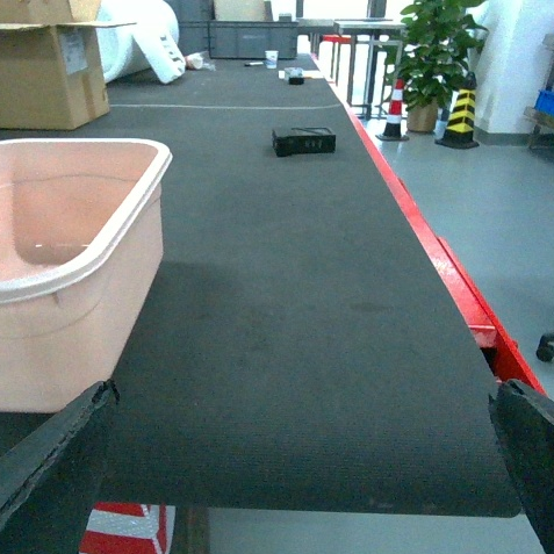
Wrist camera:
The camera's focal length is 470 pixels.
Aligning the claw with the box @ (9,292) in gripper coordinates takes 6 inches left and 3 inches down.
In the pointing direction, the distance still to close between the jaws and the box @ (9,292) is 6 inches.
